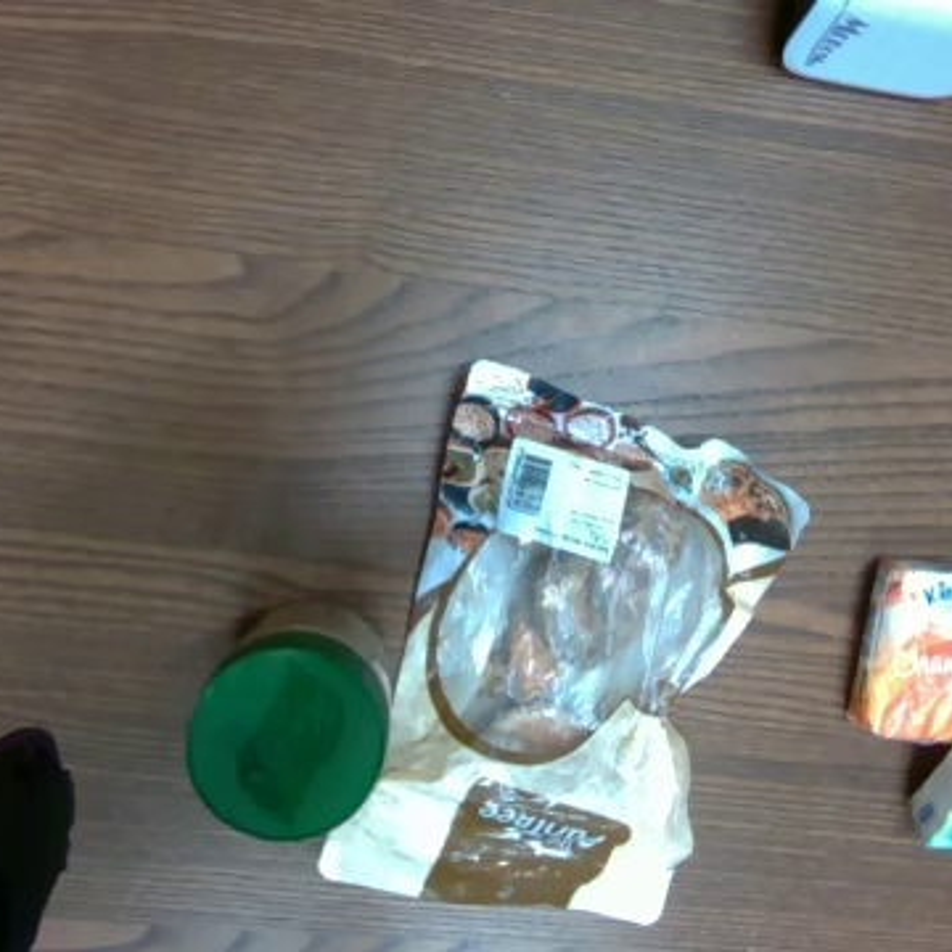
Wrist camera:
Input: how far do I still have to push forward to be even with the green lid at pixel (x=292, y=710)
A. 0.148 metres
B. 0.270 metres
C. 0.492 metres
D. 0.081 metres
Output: A. 0.148 metres
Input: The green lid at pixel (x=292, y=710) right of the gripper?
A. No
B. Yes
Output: A. No
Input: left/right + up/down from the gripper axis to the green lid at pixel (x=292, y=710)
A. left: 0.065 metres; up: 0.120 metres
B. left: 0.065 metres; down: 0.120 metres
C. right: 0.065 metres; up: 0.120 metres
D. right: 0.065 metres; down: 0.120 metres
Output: B. left: 0.065 metres; down: 0.120 metres
